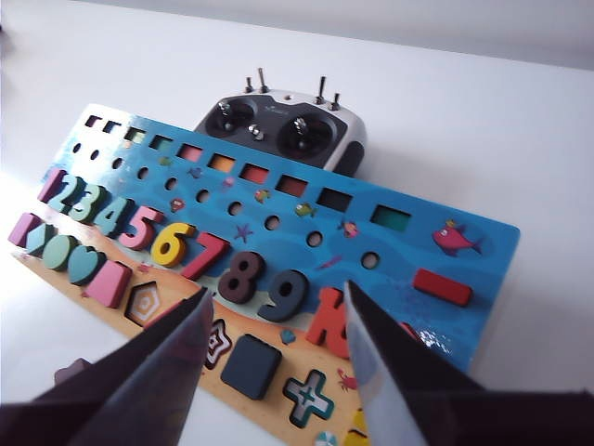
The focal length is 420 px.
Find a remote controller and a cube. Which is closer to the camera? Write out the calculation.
Remote controller: at (284, 130), depth: about 37.5 cm
Cube: at (251, 363), depth: about 27.8 cm
Comparison: 27.8 < 37.5
Answer: cube
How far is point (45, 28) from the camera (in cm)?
80.3
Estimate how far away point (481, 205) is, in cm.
35.1
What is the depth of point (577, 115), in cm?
39.0
